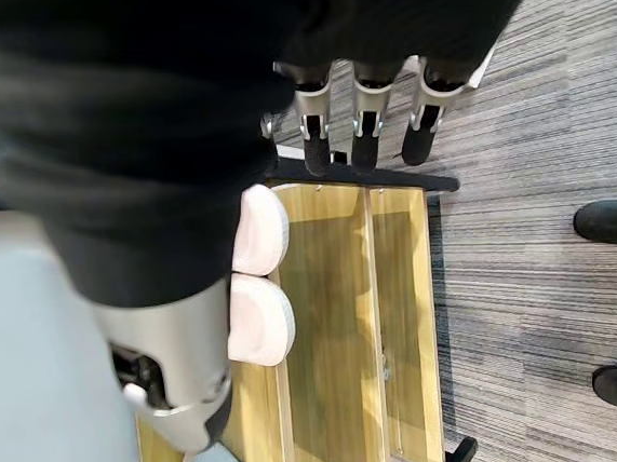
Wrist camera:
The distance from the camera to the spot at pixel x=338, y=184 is 438 mm.
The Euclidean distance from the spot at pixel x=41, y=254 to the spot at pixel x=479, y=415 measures 797 mm.
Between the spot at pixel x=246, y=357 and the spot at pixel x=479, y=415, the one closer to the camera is the spot at pixel x=246, y=357.
